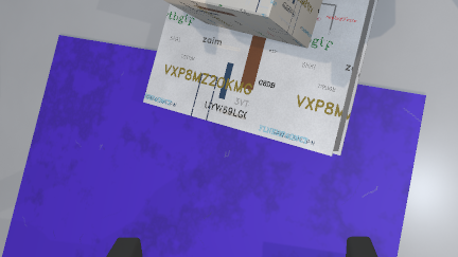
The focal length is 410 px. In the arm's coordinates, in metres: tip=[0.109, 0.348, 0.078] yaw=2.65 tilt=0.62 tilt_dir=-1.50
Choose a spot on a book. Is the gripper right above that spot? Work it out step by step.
Book: at (280, 71)
Spot straight below the gripper: (331, 205)
Error right in the image: about -0.020 m
Error up in the image: about 0.074 m
Image right, in the arm's axes = (cos(yaw), sin(yaw)) = (cos(2.65), sin(2.65)) = (-0.882, 0.472)
Image up, in the arm's axes = (-sin(yaw), cos(yaw)) = (-0.472, -0.882)
Move = error right * image right + error up * image up = -0.020 * (-0.882, 0.472) + 0.074 * (-0.472, -0.882) = (-0.017, -0.075) m
New position = tip + move = (0.109, 0.348) + (-0.017, -0.075) = (0.092, 0.273) m
Length of the move = sqrt((-0.017)^2 + (-0.075)^2) = 0.077 m
Lined up (within 0.02 m)? 0.077 >= 0.02, so no
